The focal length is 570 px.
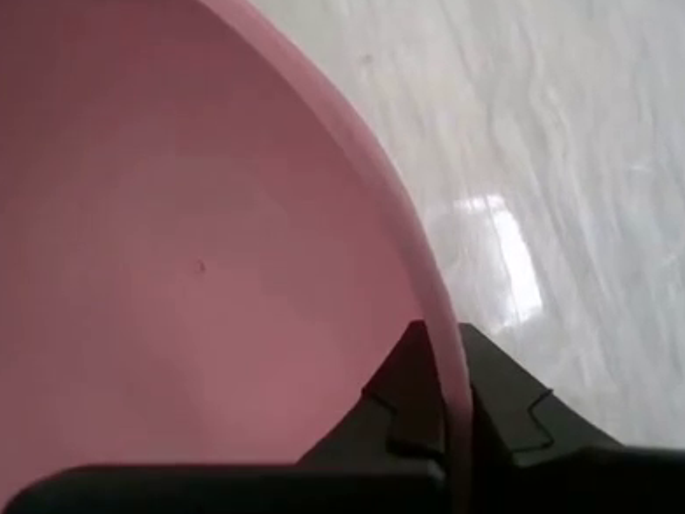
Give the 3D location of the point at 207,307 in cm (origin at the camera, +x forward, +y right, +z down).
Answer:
(12.9, -3.0, 1.1)

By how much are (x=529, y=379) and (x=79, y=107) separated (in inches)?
3.91

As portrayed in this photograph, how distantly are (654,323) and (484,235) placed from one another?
0.183 feet

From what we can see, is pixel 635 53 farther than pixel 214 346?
Yes

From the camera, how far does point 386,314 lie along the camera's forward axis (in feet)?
0.35

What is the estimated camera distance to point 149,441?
0.14 metres

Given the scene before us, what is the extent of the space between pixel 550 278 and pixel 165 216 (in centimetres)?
11.1

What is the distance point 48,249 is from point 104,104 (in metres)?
0.04

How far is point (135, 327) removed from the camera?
13.5 centimetres

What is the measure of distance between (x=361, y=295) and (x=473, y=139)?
9.4 centimetres

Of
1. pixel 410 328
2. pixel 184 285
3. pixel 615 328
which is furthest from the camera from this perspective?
pixel 615 328

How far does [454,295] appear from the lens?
6.75 inches

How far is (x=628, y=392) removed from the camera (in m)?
0.16

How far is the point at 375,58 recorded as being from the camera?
194 millimetres

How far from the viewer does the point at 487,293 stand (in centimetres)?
17.0

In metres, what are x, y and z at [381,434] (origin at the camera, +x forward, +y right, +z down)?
(0.063, 0.004, 0.020)

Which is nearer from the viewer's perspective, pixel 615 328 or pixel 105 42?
pixel 105 42

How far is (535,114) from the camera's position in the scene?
7.09 inches

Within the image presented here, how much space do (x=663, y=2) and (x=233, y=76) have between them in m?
0.16

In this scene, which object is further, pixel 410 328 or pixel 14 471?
pixel 14 471

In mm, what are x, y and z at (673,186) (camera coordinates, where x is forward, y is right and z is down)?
(168, 103, -22)

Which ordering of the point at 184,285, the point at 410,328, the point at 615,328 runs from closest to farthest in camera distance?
1. the point at 410,328
2. the point at 184,285
3. the point at 615,328

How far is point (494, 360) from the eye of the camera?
8.4 centimetres
